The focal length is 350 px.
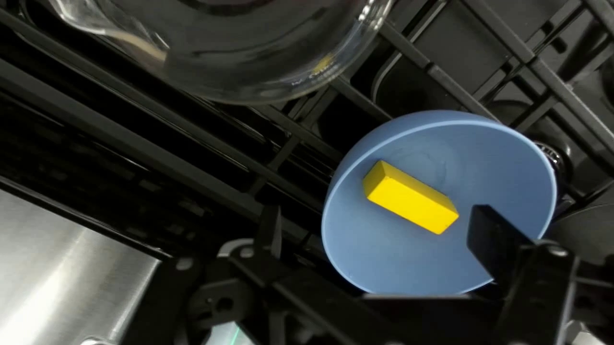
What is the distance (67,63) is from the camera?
0.884 feet

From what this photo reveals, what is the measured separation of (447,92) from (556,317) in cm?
22.5

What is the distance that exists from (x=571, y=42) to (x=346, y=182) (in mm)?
198

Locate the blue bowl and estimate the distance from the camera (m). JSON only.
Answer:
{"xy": [499, 158], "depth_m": 0.263}

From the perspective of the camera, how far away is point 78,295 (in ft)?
0.83

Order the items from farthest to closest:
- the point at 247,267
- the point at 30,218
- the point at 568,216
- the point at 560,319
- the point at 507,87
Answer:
1. the point at 568,216
2. the point at 507,87
3. the point at 30,218
4. the point at 247,267
5. the point at 560,319

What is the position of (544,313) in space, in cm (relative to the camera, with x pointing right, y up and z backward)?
(5.4, -3.2, -8.0)

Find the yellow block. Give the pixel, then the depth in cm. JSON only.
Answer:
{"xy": [410, 198], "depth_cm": 29.5}

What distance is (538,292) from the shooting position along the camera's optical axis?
8.8 cm

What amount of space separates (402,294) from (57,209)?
0.895 ft

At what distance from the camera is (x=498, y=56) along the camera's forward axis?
27.0cm

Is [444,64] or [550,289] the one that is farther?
[444,64]

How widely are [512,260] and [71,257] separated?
271 millimetres

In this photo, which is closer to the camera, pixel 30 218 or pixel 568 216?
pixel 30 218

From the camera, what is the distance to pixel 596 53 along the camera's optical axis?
26.5 centimetres

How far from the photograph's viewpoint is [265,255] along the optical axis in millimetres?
114

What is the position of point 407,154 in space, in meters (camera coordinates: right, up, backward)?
(0.084, 0.017, -0.302)

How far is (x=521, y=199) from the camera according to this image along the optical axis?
26.4 centimetres

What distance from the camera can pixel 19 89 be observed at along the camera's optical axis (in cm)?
27.4
